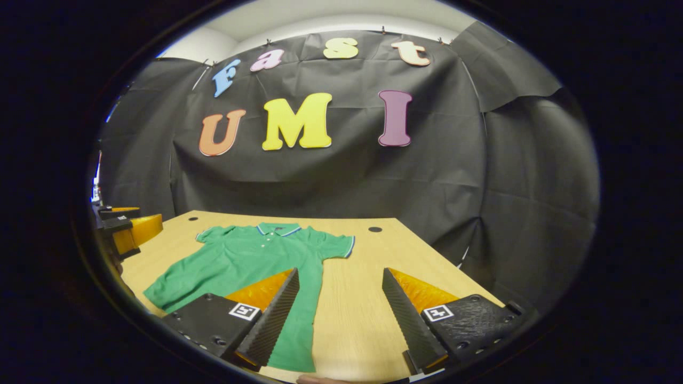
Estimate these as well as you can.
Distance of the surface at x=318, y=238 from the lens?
56.2 centimeters

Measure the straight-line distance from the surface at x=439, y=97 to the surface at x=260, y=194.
108.0 centimeters

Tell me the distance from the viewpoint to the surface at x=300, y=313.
23.5 centimeters

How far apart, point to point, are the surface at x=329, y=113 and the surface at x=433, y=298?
81.7 centimeters

